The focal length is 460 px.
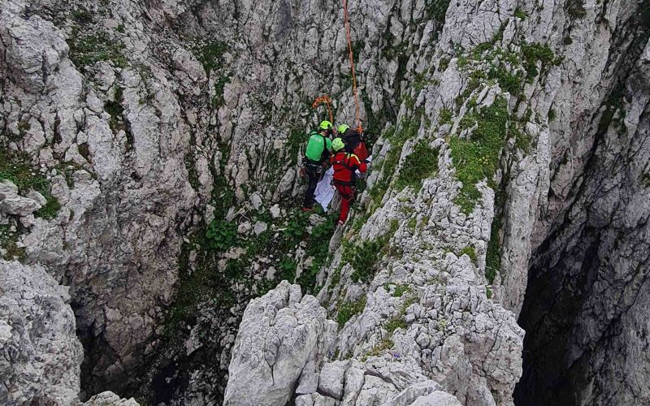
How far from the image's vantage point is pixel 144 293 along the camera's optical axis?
731 inches

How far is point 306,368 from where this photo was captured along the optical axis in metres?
9.16

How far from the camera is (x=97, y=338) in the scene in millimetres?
17594

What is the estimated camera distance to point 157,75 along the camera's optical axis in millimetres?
18812

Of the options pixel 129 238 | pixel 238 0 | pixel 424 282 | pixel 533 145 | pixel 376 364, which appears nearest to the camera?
pixel 376 364

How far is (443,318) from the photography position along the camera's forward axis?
34.3 feet

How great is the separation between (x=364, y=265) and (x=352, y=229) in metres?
2.72

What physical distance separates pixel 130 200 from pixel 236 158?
5.19 m

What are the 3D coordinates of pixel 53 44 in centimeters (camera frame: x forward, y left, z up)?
(1559, 926, 541)

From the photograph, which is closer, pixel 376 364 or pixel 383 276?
pixel 376 364

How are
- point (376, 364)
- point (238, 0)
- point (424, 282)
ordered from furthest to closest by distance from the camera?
point (238, 0)
point (424, 282)
point (376, 364)

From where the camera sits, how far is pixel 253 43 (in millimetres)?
21359

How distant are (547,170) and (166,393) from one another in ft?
54.7

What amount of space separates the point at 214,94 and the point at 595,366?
20.3 metres

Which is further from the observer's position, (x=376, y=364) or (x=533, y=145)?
(x=533, y=145)

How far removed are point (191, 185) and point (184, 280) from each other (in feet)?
13.3

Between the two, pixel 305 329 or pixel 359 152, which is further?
pixel 359 152

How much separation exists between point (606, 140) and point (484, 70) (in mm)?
7445

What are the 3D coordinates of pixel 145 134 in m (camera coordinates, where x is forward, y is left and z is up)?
(17.36, 6.82, 2.60)

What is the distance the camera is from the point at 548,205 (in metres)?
18.5

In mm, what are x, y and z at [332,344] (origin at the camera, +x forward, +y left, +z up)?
(11227, -189, -3476)

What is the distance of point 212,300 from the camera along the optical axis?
63.1ft

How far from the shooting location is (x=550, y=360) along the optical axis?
21594 millimetres
